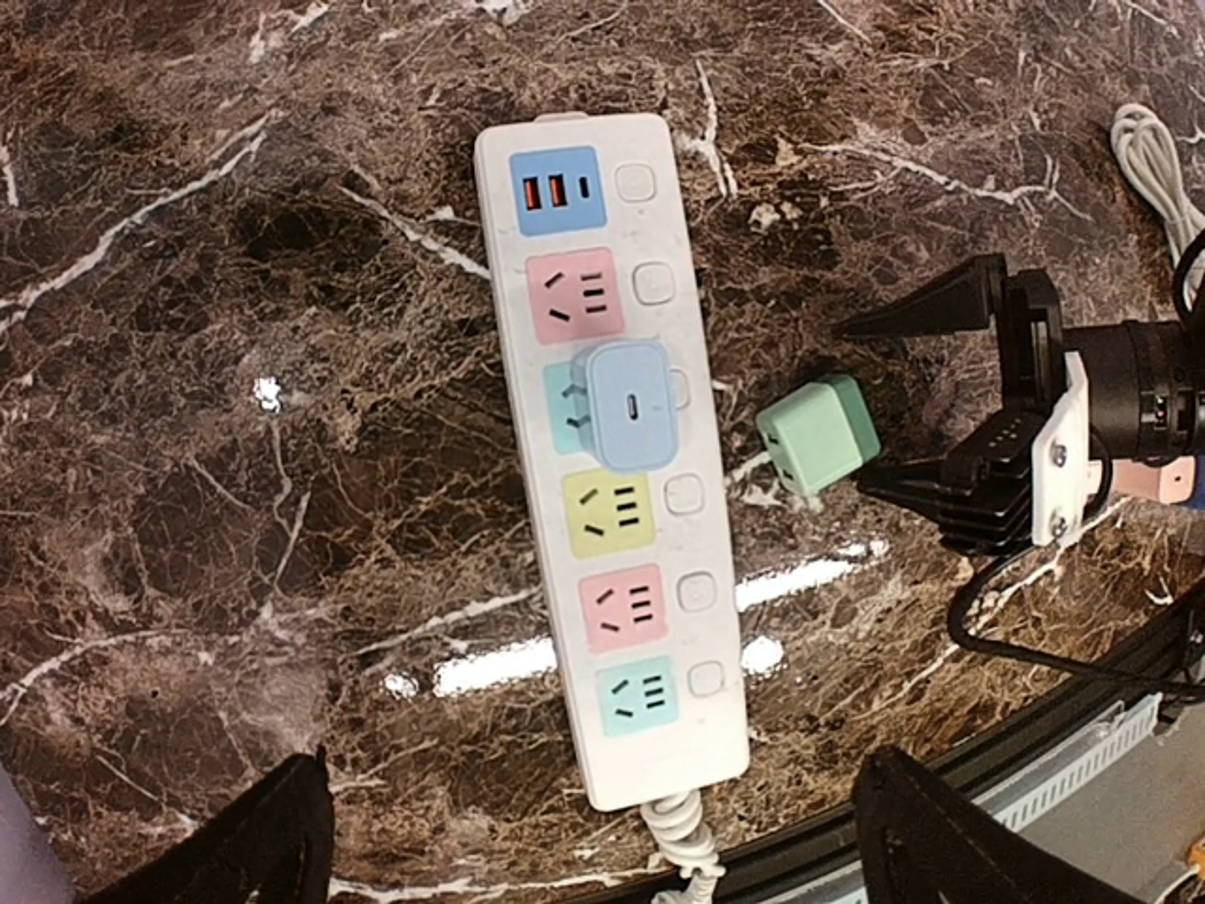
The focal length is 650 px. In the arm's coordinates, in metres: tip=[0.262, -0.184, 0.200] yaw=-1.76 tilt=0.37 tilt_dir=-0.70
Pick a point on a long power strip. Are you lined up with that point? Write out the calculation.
Long power strip: at (588, 243)
Spot straight below the gripper: (516, 539)
Offset right in the picture ~ 0.028 m
Offset up in the picture ~ 0.119 m
Picture right, in the arm's axes = (cos(yaw), sin(yaw)) = (cos(-1.76), sin(-1.76)) = (-0.188, -0.982)
Picture up, in the arm's axes = (-sin(yaw), cos(yaw)) = (0.982, -0.188)
Move = offset right * picture right + offset up * picture up = 0.028 * (-0.188, -0.982) + 0.119 * (0.982, -0.188) = (0.112, -0.050) m
Goal = tip + move = (0.262, -0.184) + (0.112, -0.050) = (0.374, -0.234) m
Distance to move = sqrt(0.112**2 + (-0.050)**2) = 0.123 m
Lined up (within 0.02 m)? 0.123 >= 0.02, so no
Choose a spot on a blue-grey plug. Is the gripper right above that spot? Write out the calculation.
Blue-grey plug: at (626, 405)
Spot straight below the gripper: (516, 539)
Offset right in the picture ~ 0.032 m
Offset up in the picture ~ 0.058 m
Picture right, in the arm's axes = (cos(yaw), sin(yaw)) = (cos(-1.76), sin(-1.76)) = (-0.188, -0.982)
Picture up, in the arm's axes = (-sin(yaw), cos(yaw)) = (0.982, -0.188)
Move = offset right * picture right + offset up * picture up = 0.032 * (-0.188, -0.982) + 0.058 * (0.982, -0.188) = (0.051, -0.042) m
Goal = tip + move = (0.262, -0.184) + (0.051, -0.042) = (0.313, -0.226) m
Distance to move = sqrt(0.051**2 + (-0.042)**2) = 0.066 m
Lined up (within 0.02 m)? 0.066 >= 0.02, so no
